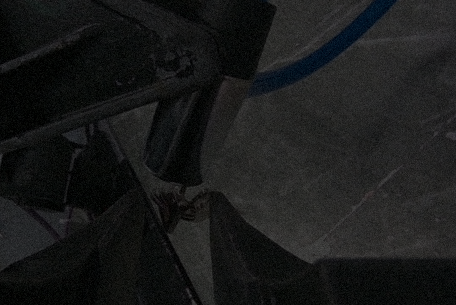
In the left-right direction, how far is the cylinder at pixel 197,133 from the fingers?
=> Right: 0.8 centimeters.
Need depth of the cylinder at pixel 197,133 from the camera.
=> 10.8 centimeters.
